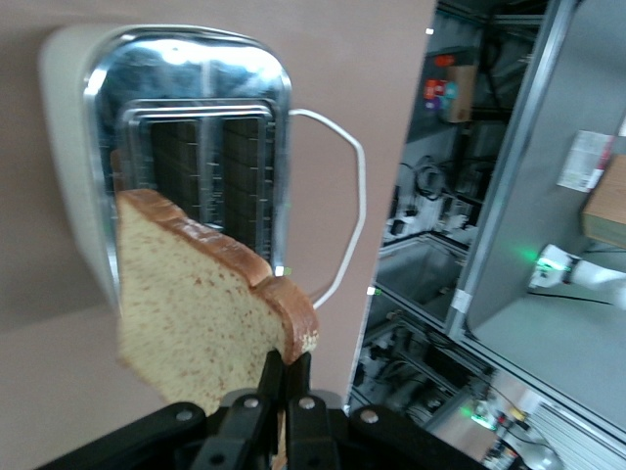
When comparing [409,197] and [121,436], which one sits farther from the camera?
[409,197]

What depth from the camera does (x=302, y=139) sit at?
0.56 metres

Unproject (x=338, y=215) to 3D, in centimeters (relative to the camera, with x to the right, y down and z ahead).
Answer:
(4.2, -3.7, 68.3)

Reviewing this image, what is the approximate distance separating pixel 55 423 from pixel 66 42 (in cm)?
45.2

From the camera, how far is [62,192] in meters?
0.38

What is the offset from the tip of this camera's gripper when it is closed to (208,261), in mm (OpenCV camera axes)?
(-37, -48, 5)

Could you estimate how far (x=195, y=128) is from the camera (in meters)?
0.27

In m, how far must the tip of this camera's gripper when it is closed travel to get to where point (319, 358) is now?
0.69

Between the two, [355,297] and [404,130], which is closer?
[404,130]

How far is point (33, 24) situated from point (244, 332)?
13.61 inches

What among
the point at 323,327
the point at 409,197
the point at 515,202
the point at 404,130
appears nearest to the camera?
the point at 404,130

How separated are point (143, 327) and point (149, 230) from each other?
5.7cm

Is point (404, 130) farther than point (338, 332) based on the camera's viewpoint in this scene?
No

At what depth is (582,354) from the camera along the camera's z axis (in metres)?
1.49

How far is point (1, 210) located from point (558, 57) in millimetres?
1315

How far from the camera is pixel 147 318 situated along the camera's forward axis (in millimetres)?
203

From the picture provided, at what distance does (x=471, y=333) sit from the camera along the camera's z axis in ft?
5.08

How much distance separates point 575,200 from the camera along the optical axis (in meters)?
1.81

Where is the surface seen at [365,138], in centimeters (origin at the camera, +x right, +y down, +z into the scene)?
(8.6, -16.9, 65.1)

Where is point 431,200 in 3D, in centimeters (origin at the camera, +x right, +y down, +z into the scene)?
(71.1, -22.2, 231.2)

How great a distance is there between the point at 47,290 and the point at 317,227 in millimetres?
394

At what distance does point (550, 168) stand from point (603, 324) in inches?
31.87

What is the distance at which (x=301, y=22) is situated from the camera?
19.21 inches

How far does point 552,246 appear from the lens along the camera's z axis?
182.9 centimetres

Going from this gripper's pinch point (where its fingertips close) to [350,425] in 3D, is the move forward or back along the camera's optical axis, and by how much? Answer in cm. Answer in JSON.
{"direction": "back", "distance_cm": 5.6}

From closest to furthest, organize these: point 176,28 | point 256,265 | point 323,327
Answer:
point 256,265, point 176,28, point 323,327

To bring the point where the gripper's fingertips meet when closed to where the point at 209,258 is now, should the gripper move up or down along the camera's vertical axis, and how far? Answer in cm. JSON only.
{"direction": "up", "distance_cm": 5.0}
